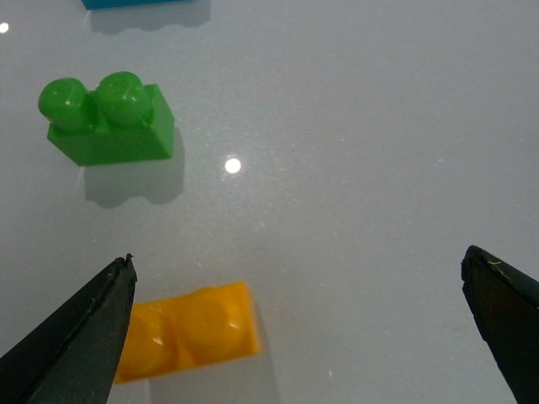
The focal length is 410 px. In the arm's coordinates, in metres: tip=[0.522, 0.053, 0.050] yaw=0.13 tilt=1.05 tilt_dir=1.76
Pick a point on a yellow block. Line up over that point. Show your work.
Yellow block: pixel (192, 331)
Going straight down, the gripper lands at: (286, 328)
Gap right in the picture ≈ -0.039 m
Gap up in the picture ≈ -0.009 m
Picture right, in the arm's axes = (cos(yaw), sin(yaw)) = (cos(0.13), sin(0.13)) = (0.992, 0.130)
Picture up, in the arm's axes = (-sin(yaw), cos(yaw)) = (-0.130, 0.992)
Move = gap right × picture right + gap up × picture up = -0.039 × (0.992, 0.130) + (-0.009) × (-0.130, 0.992) = (-0.038, -0.014) m
Goal = tip + move = (0.522, 0.053) + (-0.038, -0.014) = (0.484, 0.039) m
Length of the move = √((-0.038)² + (-0.014)²) = 0.040 m
Lined up already (within 0.02 m)? 0.040 ≥ 0.02, so no
